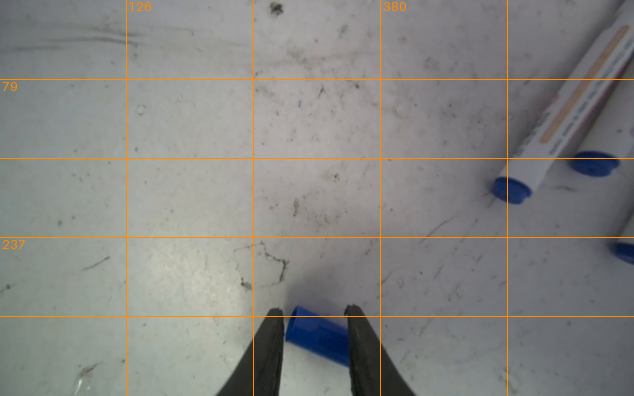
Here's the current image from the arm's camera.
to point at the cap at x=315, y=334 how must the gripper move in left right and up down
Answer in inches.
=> right: 0.1, down: 0.3
